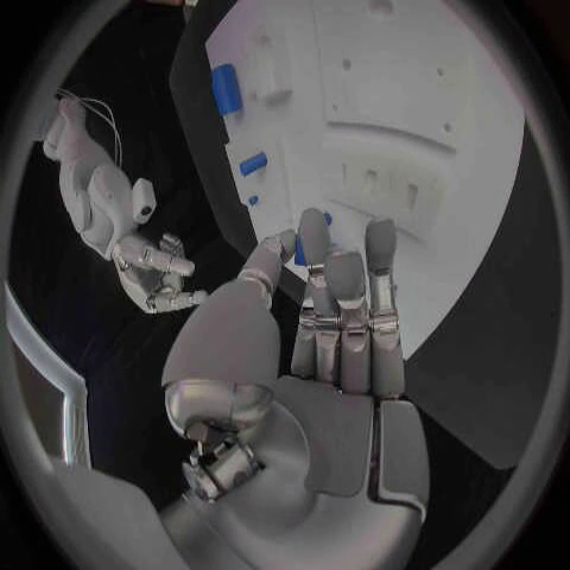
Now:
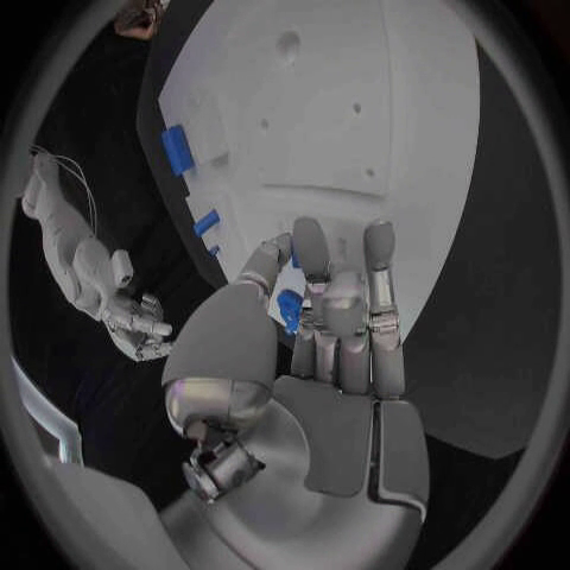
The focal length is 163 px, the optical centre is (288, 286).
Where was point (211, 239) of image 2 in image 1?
[251, 187]
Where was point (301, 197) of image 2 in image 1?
[373, 140]
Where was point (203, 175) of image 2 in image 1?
[252, 116]
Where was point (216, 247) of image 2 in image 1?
[254, 197]
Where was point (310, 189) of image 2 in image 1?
[385, 133]
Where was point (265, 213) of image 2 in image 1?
[327, 155]
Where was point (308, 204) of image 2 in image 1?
[380, 148]
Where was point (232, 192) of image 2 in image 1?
[287, 134]
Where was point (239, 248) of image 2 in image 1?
[284, 197]
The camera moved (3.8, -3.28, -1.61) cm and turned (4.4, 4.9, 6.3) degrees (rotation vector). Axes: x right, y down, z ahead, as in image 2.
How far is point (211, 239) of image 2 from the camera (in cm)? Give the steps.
Same point in image 1: (251, 187)
Lens distortion: too large to triangulate
Estimated depth ~ 25.8 cm
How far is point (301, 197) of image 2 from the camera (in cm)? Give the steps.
Same point in image 1: (373, 140)
Lens distortion: too large to triangulate
Estimated depth ~ 12.6 cm
